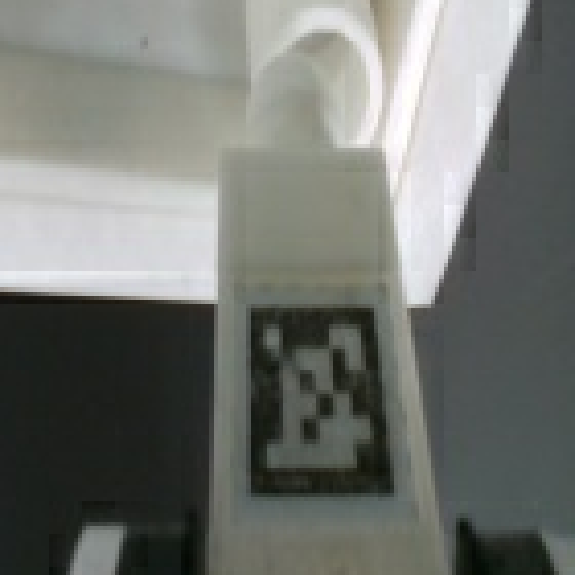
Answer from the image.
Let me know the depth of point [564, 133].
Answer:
About 213 mm.
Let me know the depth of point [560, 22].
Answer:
About 193 mm.
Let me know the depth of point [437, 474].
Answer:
About 299 mm.
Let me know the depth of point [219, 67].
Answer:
About 183 mm.
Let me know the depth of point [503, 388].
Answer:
About 274 mm.
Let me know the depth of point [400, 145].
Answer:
About 168 mm.
